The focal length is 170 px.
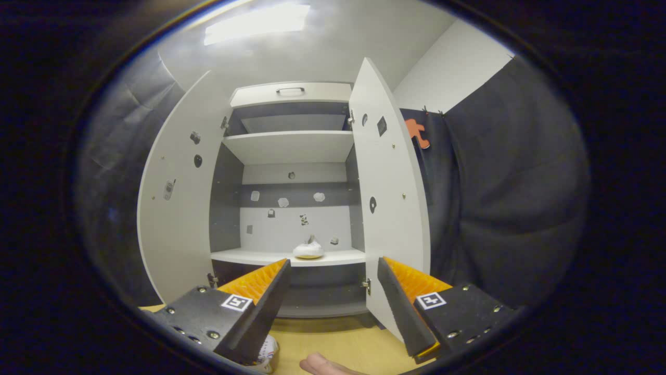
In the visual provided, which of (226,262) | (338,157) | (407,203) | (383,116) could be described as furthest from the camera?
(338,157)

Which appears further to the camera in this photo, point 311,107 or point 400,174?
point 311,107

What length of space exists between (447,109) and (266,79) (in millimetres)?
1869

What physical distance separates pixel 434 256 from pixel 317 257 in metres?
0.780

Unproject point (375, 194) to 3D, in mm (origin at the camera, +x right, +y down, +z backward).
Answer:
(92, 7, -359)

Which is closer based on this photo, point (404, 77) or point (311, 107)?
point (311, 107)

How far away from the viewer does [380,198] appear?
33.8cm

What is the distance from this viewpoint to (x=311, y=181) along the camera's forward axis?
2.477ft

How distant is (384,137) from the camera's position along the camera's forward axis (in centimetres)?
30.2

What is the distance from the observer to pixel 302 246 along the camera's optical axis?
45.5 centimetres

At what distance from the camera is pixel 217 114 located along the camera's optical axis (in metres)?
0.402

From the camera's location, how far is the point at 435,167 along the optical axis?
903 mm

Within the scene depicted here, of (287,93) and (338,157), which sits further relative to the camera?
(338,157)

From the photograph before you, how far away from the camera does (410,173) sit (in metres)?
0.225

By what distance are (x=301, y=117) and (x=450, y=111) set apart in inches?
44.09

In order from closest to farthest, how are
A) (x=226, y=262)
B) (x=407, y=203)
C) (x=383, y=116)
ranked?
1. (x=407, y=203)
2. (x=383, y=116)
3. (x=226, y=262)

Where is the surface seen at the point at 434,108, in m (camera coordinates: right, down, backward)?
(0.883, -0.828, -1.099)

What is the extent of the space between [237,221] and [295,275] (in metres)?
0.362

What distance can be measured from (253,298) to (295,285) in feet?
2.099

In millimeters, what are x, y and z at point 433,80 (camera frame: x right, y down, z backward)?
(938, -1191, -1013)

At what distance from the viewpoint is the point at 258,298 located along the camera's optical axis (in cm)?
7.3

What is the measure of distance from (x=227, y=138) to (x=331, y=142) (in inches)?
15.68

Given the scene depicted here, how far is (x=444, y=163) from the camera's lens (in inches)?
35.35
